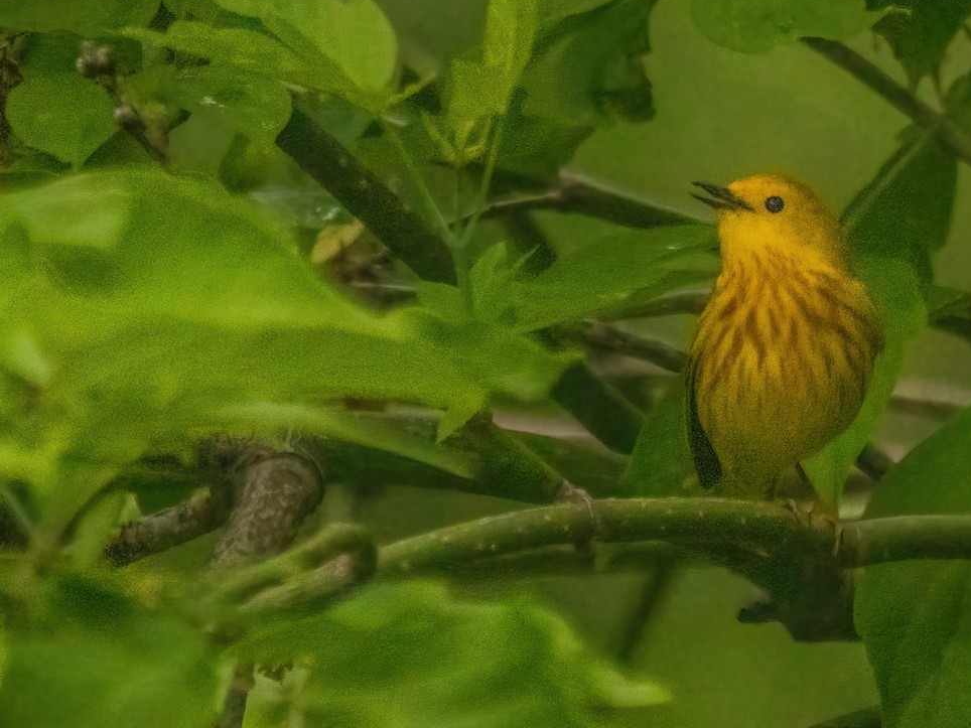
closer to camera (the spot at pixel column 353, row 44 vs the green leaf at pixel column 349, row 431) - The green leaf at pixel column 349, row 431.
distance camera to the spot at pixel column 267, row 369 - 369 mm.
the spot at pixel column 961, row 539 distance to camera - 542 mm.
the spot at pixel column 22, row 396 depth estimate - 367 mm.
